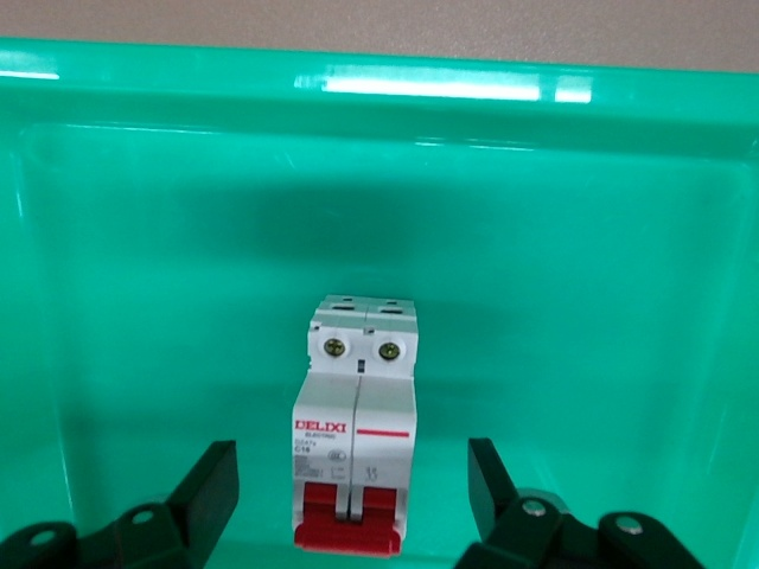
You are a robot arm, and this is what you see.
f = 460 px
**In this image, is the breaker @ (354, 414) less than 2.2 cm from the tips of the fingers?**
no

